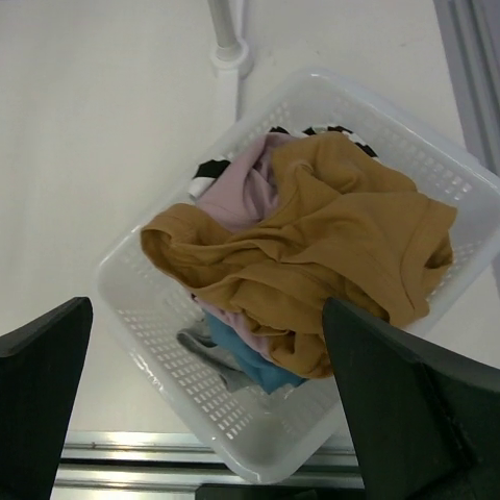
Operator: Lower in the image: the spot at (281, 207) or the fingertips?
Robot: the fingertips
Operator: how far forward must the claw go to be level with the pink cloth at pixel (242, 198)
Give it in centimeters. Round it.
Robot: 19 cm
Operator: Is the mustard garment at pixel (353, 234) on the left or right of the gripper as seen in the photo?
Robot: right
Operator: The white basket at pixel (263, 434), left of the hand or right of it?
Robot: right
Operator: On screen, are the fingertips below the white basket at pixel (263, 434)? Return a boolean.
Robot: false
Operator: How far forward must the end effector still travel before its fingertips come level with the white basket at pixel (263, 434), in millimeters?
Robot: 33 mm
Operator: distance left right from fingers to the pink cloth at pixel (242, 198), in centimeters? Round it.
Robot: right by 3 cm
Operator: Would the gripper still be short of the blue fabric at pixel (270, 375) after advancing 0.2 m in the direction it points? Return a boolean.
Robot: false
